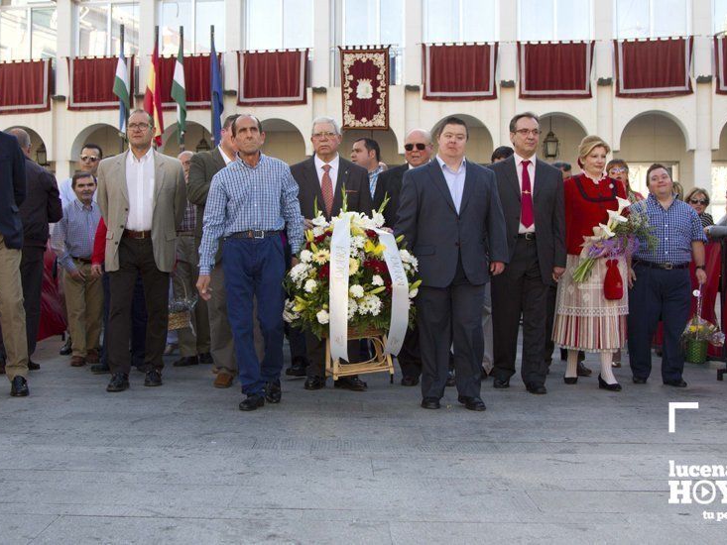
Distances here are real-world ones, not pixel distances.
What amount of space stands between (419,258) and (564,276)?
190cm

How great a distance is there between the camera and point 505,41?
69.8ft

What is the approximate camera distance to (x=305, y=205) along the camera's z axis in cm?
730

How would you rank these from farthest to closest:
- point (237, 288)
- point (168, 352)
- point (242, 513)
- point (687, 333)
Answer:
1. point (168, 352)
2. point (687, 333)
3. point (237, 288)
4. point (242, 513)

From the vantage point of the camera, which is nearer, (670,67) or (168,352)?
(168,352)

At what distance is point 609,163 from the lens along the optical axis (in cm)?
900

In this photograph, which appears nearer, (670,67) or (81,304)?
(81,304)

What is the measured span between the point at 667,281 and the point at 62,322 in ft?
23.4

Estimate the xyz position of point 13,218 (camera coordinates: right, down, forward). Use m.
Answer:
(-2.83, -0.44, 6.68)

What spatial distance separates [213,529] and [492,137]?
62.7ft

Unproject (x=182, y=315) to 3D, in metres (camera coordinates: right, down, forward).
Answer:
(-1.85, 0.44, 8.51)

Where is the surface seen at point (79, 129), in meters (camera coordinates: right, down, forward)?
(-7.81, -3.95, 22.75)

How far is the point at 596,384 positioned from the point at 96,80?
61.1ft

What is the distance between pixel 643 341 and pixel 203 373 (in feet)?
13.6

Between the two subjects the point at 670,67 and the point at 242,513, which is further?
the point at 670,67

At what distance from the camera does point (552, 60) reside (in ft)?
69.1

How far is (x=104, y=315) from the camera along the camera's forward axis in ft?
25.4

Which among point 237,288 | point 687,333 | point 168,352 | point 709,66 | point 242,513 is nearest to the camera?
point 242,513

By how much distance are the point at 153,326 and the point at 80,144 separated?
57.5 ft

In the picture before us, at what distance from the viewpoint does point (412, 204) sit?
6254 mm

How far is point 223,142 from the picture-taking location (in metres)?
7.60

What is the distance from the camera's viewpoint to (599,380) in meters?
7.39

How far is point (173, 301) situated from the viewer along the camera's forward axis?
8559 mm
